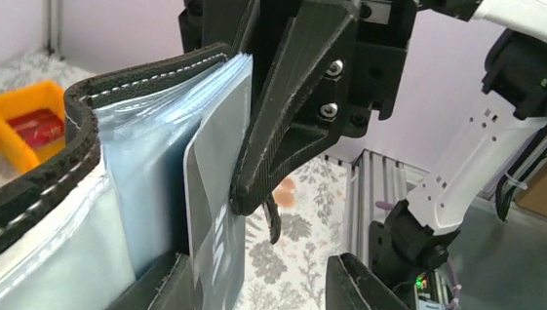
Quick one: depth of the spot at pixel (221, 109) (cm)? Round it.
11
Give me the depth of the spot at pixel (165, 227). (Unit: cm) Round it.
9
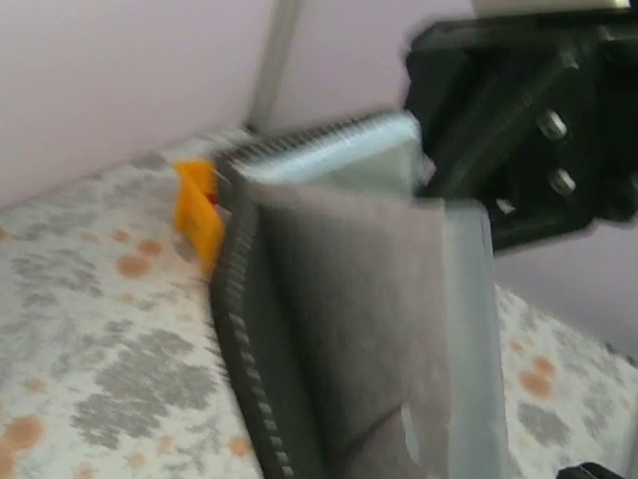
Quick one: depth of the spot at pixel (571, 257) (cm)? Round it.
89
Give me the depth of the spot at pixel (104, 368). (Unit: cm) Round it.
56
